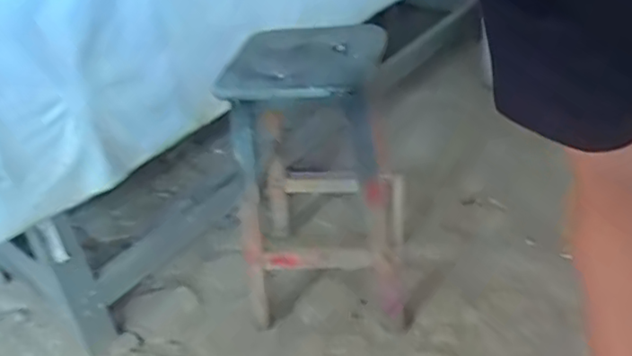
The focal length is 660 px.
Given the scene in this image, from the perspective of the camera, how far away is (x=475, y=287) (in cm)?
147.4

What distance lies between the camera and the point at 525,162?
68.33 inches

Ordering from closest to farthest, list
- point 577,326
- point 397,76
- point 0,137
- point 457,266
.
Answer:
point 0,137 → point 577,326 → point 457,266 → point 397,76

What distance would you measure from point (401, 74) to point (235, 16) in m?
0.541

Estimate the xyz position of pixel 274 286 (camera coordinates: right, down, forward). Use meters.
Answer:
(-0.090, 0.233, 1.412)

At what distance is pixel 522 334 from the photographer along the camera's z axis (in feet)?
4.452

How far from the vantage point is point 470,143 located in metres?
1.820

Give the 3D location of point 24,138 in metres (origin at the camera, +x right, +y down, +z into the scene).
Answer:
(-0.467, -0.063, 1.052)

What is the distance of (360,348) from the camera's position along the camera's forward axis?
4.497ft

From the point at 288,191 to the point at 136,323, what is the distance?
0.450 m

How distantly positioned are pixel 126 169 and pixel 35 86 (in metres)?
0.313

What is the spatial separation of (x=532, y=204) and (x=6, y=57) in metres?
1.244

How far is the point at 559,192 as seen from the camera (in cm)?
164.4

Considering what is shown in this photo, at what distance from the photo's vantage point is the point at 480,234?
5.268 ft

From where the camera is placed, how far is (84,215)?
127.6 cm

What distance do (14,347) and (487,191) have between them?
1.192 meters

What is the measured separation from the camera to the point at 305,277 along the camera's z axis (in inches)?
58.20

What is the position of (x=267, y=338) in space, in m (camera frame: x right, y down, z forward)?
(-0.105, 0.344, 1.409)

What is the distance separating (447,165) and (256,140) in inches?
26.99

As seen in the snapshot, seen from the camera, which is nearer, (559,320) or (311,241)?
(559,320)

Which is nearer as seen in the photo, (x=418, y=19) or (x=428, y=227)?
(x=428, y=227)

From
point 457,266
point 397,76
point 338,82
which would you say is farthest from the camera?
point 397,76

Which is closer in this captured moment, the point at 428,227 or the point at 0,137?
the point at 0,137
